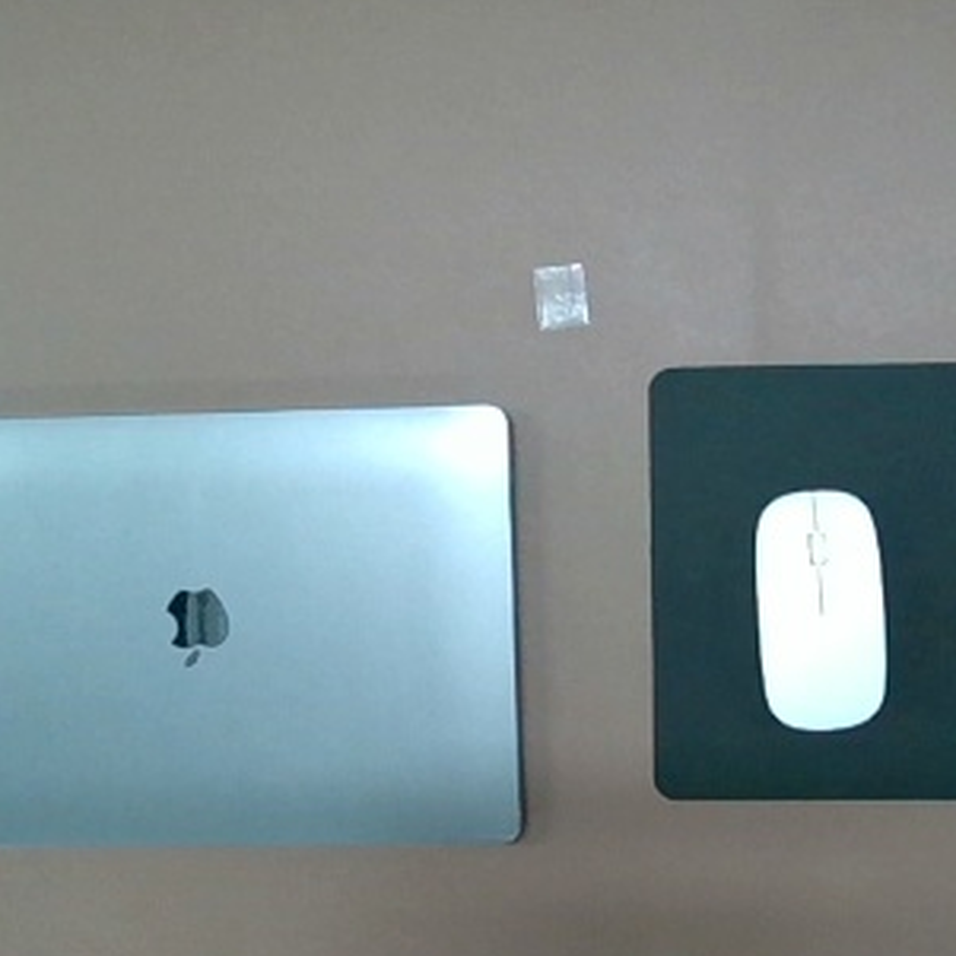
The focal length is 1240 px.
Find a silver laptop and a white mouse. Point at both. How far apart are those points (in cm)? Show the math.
Silver laptop: at (198, 630), depth ≈ 59.4 cm
White mouse: at (821, 592), depth ≈ 57.9 cm
Offset across the image ≈ 29.9 cm
Depth offset = 59.4 - 57.9 = 1.5 cm
Total distance = √(offset across the image² + depth offset²) = √(29.9² + 1.5²) = 29.9 cm
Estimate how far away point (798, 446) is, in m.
0.584
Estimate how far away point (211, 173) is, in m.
0.593
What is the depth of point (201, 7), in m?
0.589
